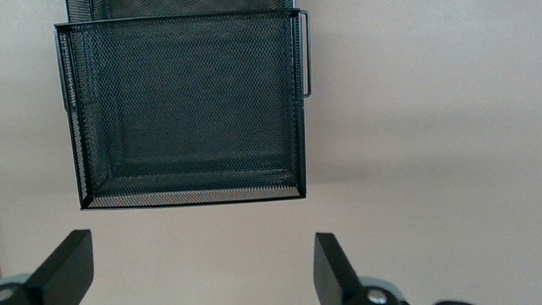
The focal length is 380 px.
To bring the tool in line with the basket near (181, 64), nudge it left.
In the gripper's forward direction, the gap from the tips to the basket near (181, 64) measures 37 cm.
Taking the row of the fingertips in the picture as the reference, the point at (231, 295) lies below it.
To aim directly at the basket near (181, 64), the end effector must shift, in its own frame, up.
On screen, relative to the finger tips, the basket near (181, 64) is higher.
